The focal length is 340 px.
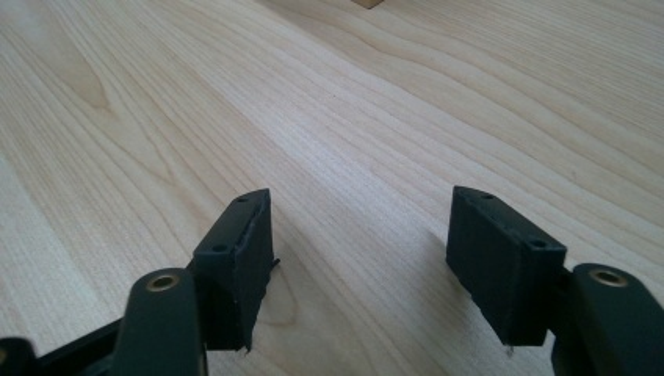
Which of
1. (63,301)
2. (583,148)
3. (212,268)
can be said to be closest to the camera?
(212,268)

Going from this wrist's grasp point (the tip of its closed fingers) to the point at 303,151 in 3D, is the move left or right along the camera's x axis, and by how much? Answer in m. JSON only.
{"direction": "left", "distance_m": 0.020}

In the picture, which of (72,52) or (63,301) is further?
(72,52)

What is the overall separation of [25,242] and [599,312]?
0.15 metres

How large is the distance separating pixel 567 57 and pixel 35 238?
0.740 feet

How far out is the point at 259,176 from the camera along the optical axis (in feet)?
0.41

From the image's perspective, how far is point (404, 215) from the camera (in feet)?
0.38

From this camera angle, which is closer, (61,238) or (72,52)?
(61,238)

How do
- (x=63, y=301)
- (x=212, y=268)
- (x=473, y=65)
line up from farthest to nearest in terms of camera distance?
(x=473, y=65) → (x=63, y=301) → (x=212, y=268)

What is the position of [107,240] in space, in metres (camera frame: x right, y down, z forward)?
(-0.074, 0.018, 0.112)

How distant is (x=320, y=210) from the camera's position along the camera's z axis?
11.7 centimetres

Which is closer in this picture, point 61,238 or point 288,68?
point 61,238

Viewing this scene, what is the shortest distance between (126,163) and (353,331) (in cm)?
10.2

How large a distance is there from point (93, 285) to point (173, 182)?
0.134 ft

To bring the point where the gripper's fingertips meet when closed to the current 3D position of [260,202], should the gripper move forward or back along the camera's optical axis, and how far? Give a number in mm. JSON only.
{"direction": "back", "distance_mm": 28}

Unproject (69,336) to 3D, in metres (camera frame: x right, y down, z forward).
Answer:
(-0.076, 0.043, 0.098)

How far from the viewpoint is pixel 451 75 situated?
5.90 inches

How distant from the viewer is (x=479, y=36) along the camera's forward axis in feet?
0.54

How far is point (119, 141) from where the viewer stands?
0.437ft

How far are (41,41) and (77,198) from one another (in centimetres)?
10.3

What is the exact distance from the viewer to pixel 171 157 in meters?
0.13

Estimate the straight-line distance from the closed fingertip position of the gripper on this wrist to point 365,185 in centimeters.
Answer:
1.2

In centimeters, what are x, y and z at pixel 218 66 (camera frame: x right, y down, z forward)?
(-5.2, -5.5, 15.5)

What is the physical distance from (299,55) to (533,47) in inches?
4.32

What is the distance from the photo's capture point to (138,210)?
0.386ft

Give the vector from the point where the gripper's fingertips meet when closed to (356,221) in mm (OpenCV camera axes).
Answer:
(-1, 5, 2)

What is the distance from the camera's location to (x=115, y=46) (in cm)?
16.4
